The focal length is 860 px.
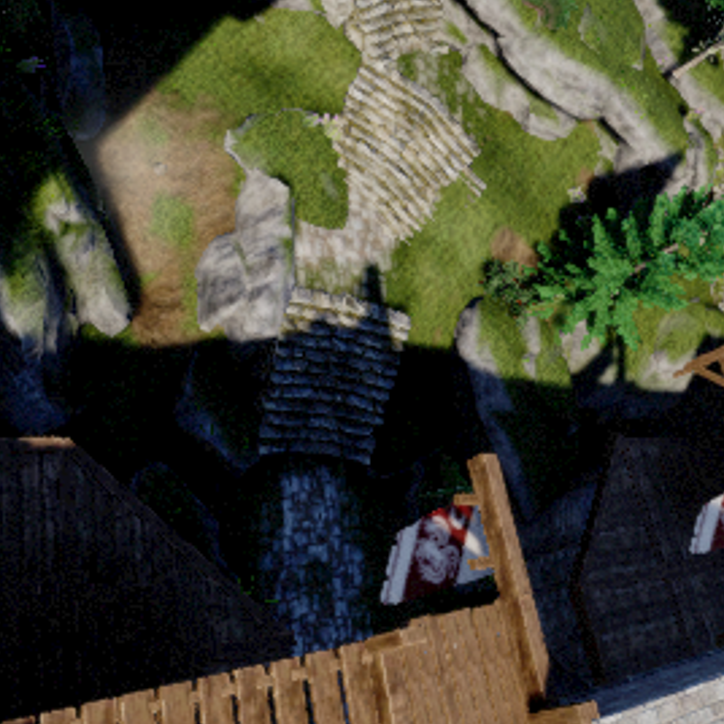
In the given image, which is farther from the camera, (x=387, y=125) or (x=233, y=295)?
(x=387, y=125)

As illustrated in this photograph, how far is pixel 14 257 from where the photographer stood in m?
16.6

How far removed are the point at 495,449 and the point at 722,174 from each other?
13975 millimetres

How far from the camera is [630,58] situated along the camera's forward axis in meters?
26.5

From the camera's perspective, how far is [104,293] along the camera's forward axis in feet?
64.0

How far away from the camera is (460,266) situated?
2489 cm

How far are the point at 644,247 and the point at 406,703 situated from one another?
17398 mm

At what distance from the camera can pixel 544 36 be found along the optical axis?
2514cm

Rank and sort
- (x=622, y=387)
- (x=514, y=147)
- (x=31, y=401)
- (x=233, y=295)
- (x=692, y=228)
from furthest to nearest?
(x=622, y=387) → (x=514, y=147) → (x=692, y=228) → (x=233, y=295) → (x=31, y=401)

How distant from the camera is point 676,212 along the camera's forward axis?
75.6ft

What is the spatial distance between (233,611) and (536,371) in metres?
12.2

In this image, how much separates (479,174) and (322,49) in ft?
19.1

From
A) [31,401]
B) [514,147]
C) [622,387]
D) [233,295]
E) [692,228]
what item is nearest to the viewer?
[31,401]

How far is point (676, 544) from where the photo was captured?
2512cm

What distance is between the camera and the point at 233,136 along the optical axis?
2175cm

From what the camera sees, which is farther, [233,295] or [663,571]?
[663,571]

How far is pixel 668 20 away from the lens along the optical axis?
94.4 ft

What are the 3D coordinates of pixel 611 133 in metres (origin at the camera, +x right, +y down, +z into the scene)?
(8.28, -7.59, 27.32)

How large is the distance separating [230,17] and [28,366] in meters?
11.3

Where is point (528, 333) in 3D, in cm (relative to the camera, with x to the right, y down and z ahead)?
(497, -94, 2527)

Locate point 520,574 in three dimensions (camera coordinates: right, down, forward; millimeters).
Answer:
(2096, 2696, 11461)

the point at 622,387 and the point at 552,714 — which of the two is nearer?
the point at 552,714

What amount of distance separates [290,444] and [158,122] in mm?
8764
